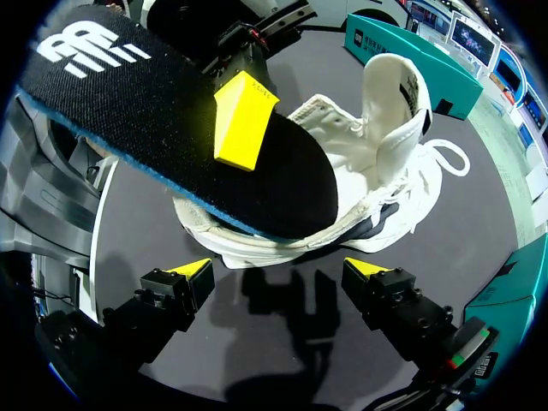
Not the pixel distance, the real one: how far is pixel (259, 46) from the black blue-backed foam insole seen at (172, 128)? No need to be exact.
Looks like 8 centimeters.
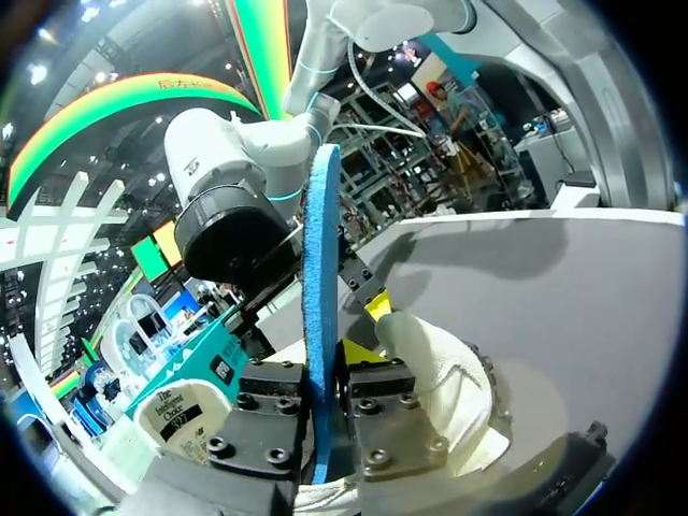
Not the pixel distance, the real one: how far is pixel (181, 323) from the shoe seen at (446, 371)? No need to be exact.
Looks like 668 centimeters.
